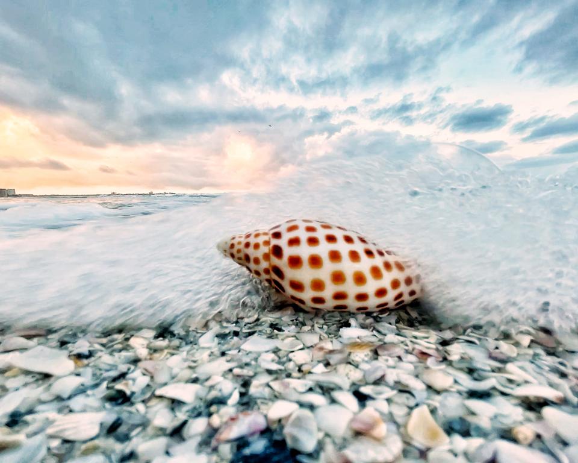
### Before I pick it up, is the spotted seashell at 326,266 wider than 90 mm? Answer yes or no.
no

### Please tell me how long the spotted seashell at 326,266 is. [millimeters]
The estimate for the length of the spotted seashell at 326,266 is 101 mm.

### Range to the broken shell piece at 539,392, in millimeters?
In this image, the depth of the broken shell piece at 539,392 is roughly 130 mm.

